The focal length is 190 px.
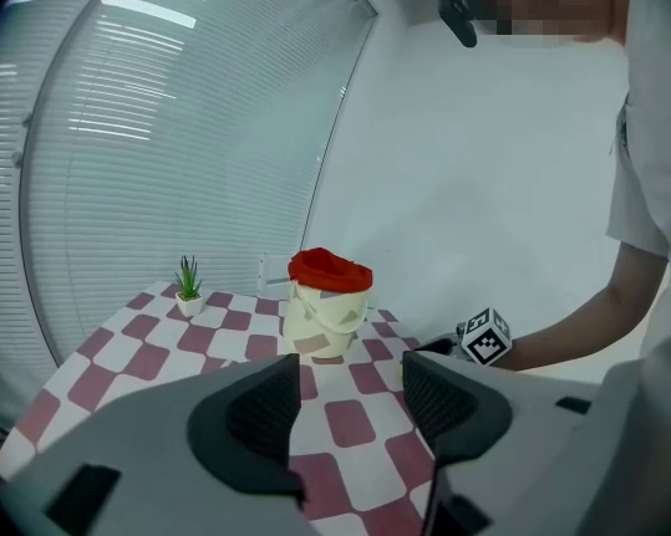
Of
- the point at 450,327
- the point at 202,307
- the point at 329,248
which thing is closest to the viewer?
the point at 202,307

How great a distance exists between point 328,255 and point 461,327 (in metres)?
0.35

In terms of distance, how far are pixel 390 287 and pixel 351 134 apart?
0.83 meters

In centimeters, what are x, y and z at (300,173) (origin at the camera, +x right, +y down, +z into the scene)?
(-16.2, -42.4, 78.9)

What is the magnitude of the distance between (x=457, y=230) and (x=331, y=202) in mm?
622

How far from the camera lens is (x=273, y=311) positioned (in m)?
0.53

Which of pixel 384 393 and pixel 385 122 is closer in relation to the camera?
pixel 384 393

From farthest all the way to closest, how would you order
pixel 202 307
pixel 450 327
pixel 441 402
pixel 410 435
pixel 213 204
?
pixel 450 327, pixel 213 204, pixel 202 307, pixel 410 435, pixel 441 402

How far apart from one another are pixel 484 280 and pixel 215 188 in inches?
42.94

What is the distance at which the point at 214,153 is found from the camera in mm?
533

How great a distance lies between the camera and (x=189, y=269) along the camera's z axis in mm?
399

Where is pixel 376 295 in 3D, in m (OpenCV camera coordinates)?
(0.223, 0.151, 0.999)

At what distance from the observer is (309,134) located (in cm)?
73.2

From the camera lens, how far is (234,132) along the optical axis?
543 mm

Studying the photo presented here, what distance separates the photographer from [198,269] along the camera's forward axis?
0.64 m

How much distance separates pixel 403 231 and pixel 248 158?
29.58 inches

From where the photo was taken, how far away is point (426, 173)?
0.78 meters

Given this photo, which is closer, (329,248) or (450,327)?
(450,327)

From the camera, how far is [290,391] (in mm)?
86

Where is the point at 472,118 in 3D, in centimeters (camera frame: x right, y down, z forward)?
(61.3, -69.7, 58.9)

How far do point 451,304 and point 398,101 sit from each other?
114.5 centimetres

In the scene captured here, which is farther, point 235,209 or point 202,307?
point 235,209

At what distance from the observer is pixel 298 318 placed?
1.249 feet
